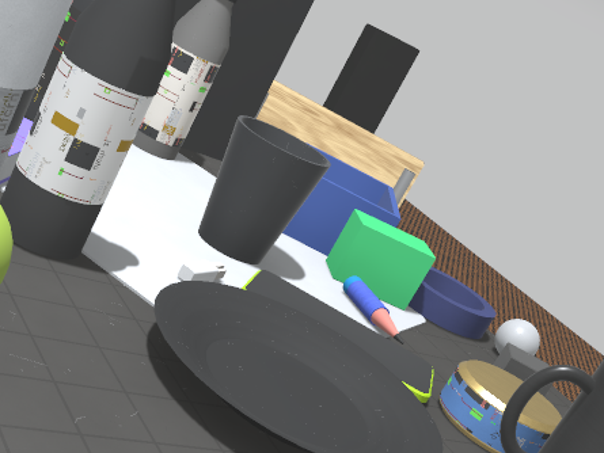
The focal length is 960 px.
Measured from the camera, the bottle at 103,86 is 0.56 m away.
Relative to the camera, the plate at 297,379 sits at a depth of 0.60 m.
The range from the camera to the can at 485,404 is 0.66 m.
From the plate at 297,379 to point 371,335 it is 0.15 m.
